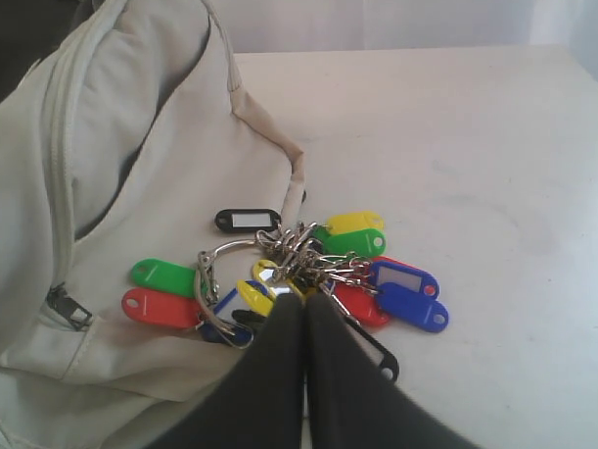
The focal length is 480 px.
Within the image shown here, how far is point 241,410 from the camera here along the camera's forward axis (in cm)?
7.2

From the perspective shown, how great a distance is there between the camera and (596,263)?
343 millimetres

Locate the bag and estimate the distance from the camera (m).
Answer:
(133, 164), 0.263 m

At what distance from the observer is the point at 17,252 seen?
0.183 metres

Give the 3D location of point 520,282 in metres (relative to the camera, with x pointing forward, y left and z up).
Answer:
(0.333, -0.151, -0.039)

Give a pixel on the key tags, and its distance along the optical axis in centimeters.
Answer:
(319,272), 32.7 centimeters

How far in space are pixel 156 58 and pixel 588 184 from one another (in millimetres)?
361

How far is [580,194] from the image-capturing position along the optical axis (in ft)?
1.319

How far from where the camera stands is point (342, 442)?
6.3cm

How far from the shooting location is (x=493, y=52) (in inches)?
25.34

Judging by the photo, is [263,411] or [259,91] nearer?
[263,411]

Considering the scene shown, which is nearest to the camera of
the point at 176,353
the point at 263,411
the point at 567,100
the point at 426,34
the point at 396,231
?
the point at 263,411

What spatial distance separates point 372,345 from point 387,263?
62 mm

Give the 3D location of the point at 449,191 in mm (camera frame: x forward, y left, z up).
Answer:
(416, -130, 28)

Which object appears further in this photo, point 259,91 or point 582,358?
point 259,91

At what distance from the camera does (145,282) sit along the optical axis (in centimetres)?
29.7

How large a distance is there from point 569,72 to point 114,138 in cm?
56.3

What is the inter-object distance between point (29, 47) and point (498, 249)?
1.450 ft

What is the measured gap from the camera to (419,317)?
310mm
